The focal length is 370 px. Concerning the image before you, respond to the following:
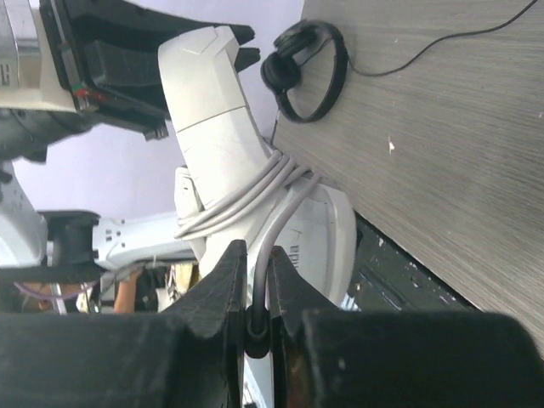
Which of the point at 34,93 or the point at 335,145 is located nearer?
the point at 34,93

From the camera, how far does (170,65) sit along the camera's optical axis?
0.622 feet

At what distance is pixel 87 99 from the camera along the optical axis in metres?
0.204

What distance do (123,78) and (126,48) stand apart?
0.100 feet

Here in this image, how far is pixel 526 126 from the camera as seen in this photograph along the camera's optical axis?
310 millimetres

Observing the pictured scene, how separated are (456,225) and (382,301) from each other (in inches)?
5.40

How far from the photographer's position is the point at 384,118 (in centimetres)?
46.1

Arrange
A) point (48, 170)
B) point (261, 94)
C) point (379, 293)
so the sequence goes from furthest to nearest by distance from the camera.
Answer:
point (261, 94) > point (48, 170) > point (379, 293)

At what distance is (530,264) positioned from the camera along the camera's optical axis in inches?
11.94

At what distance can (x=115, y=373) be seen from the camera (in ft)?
0.100

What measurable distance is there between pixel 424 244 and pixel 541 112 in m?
0.164

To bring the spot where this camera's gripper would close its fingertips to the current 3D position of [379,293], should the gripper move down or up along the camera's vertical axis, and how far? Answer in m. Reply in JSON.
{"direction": "down", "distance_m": 0.091}

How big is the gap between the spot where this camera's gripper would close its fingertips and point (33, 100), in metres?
0.140

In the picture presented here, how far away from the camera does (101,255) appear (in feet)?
1.602

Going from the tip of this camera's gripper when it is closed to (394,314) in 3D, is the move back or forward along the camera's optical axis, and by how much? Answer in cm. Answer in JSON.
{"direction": "back", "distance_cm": 11.5}

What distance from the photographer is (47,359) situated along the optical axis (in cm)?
3.1

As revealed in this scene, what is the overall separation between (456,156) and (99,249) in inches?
17.60

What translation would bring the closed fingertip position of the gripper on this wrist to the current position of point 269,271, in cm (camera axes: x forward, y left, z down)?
(-3.1, -0.5, 0.2)

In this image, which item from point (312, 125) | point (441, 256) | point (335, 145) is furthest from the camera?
point (312, 125)

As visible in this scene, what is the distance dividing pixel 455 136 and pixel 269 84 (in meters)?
0.348

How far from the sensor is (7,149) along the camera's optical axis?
10.40 inches

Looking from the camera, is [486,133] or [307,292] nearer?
[307,292]

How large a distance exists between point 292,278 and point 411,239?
0.351 meters

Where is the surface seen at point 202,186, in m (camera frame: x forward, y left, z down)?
(0.180, 0.034, -0.008)

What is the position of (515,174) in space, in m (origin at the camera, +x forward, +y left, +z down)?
(0.317, -0.209, -0.025)

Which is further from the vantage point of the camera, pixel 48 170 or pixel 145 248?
pixel 48 170

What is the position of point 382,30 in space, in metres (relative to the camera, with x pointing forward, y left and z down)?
(0.470, -0.140, -0.221)
